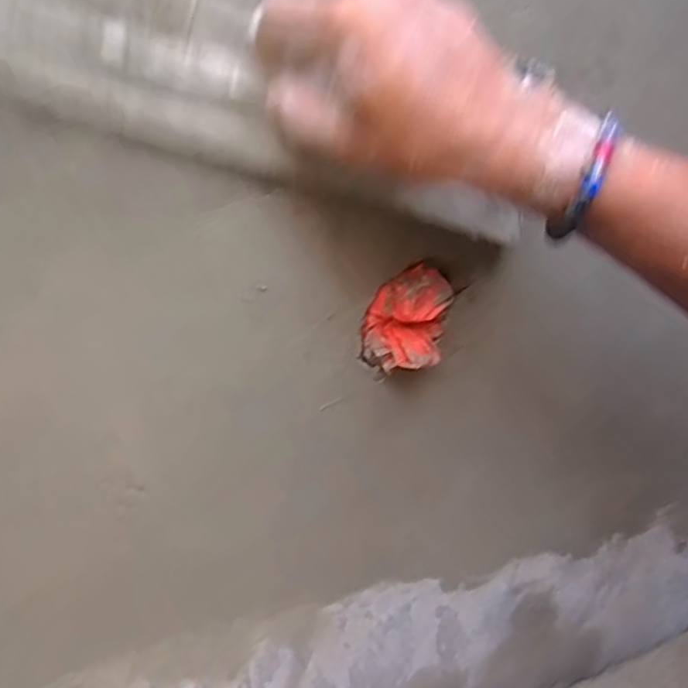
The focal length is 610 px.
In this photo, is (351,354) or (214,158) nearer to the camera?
(214,158)

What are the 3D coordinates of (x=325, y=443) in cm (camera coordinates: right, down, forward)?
(-1.0, 6.5, 41.1)

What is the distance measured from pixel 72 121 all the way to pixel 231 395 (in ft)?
0.551

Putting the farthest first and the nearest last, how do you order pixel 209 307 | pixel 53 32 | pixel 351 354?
pixel 351 354, pixel 209 307, pixel 53 32

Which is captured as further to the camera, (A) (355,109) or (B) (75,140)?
(B) (75,140)

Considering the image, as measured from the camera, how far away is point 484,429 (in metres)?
0.450

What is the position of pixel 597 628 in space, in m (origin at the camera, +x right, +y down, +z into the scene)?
(0.243, 0.270, 0.571)

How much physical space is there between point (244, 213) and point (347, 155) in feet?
0.295

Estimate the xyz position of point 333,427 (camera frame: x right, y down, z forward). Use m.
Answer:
(-0.005, 0.054, 0.408)

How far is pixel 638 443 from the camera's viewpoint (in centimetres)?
48.7

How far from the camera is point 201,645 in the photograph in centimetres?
44.0

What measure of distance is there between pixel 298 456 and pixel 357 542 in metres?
0.093

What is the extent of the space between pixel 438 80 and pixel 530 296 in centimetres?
19.4

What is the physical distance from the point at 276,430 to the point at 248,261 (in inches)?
4.35

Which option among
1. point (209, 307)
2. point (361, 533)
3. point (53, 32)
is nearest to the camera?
point (53, 32)

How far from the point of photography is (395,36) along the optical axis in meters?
0.245

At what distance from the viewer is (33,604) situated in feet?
1.318

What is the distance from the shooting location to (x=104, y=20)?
0.971 feet

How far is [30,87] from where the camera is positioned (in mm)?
298

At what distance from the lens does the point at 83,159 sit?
0.314 meters

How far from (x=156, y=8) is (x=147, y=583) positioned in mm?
336

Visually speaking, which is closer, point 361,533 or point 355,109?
point 355,109

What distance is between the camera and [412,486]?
0.453 meters
